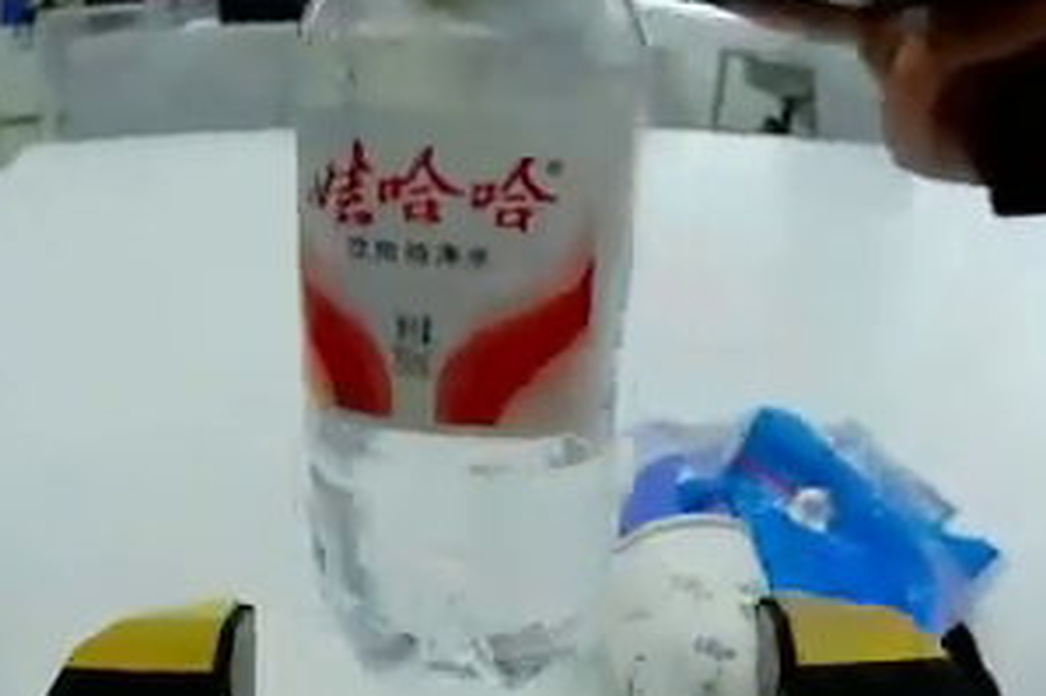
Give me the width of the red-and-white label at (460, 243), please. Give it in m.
About 0.047 metres
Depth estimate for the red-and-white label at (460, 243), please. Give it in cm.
About 10.0 centimetres
